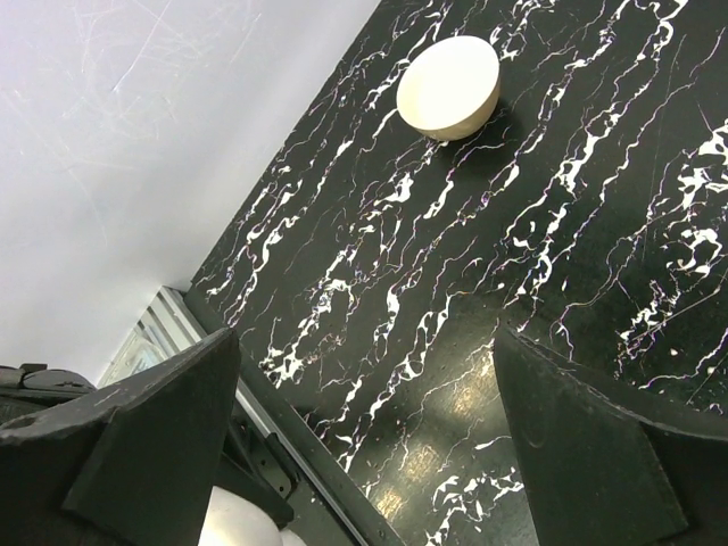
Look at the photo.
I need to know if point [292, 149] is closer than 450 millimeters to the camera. No.
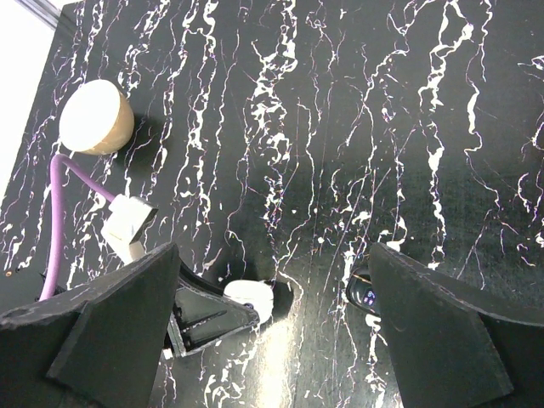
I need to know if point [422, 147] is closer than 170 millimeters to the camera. No.
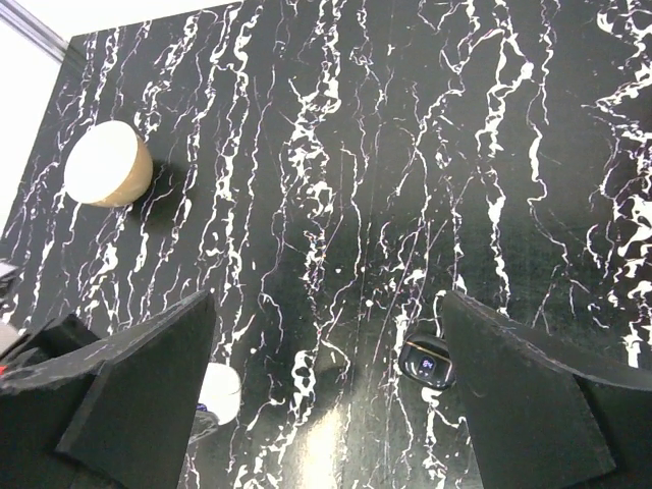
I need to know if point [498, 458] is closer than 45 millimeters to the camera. No.
